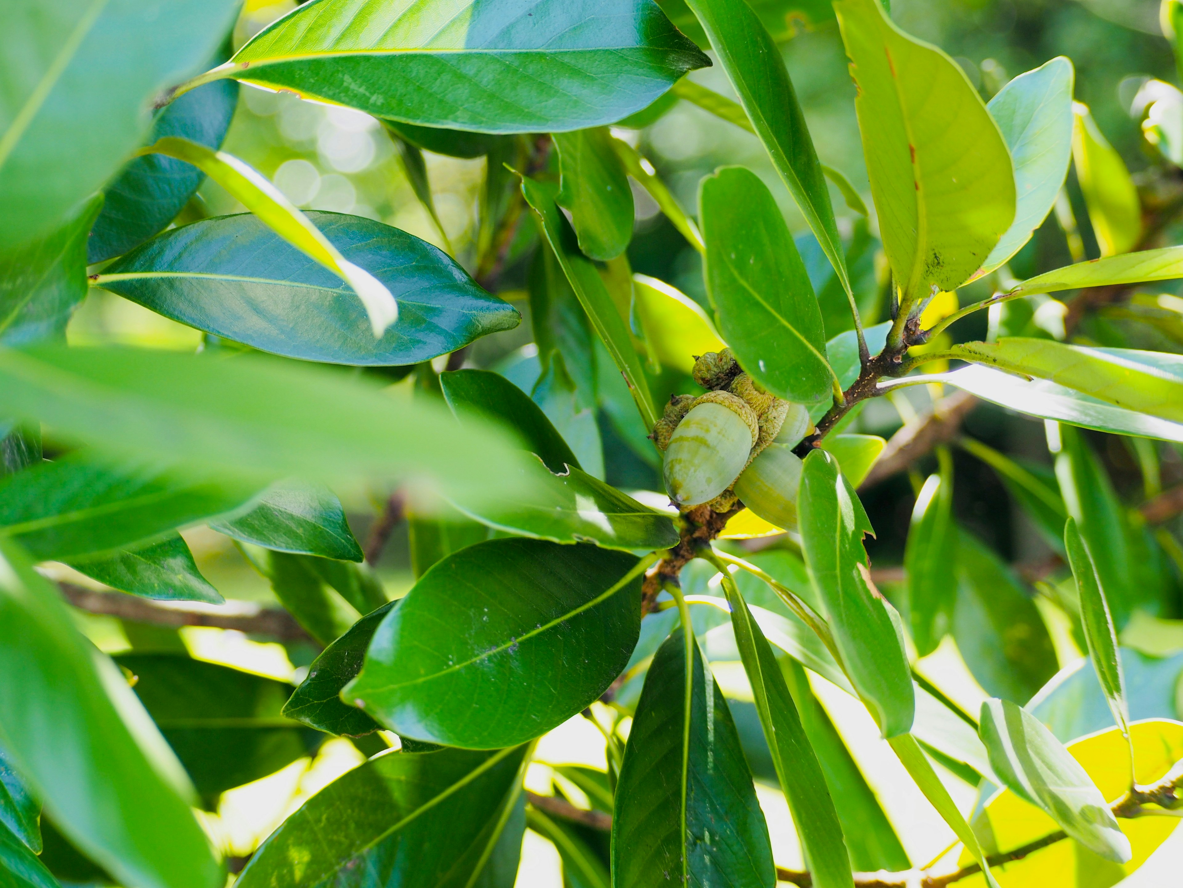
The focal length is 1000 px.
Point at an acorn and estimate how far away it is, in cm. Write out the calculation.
Pixel: (709, 448)
Endpoints: (677, 502), (738, 398)
Span in pixels = √((738 − 677)² + (502 − 398)²) = 121 px
Real span ≈ 2.5 cm
Depth = focal length × real span ÷ span in pixels = 1000 × 2.5 ÷ 121 = 20.7 cm
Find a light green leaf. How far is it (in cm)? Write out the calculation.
Pixel: (501, 643)
Endpoints: (351, 702), (650, 560)
Span in pixels = √((650 − 351)² + (702 − 560)²) = 331 px
Real span ≈ 6.4 cm
Depth = focal length × real span ÷ span in pixels = 1000 × 6.4 ÷ 331 = 19.3 cm
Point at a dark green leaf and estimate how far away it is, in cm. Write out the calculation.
Pixel: (305, 291)
Endpoints: (107, 270), (518, 316)
Span in pixels = √((518 − 107)² + (316 − 270)²) = 414 px
Real span ≈ 8.9 cm
Depth = focal length × real span ÷ span in pixels = 1000 × 8.9 ÷ 414 = 21.5 cm
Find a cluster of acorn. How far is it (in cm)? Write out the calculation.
Pixel: (731, 443)
Endpoints: (693, 372), (790, 528)
Span in pixels = √((790 − 693)² + (528 − 372)²) = 184 px
Real span ≈ 3.9 cm
Depth = focal length × real span ÷ span in pixels = 1000 × 3.9 ÷ 184 = 21.2 cm
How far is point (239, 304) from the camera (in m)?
0.21
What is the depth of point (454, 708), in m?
0.18
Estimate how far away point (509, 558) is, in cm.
20.3
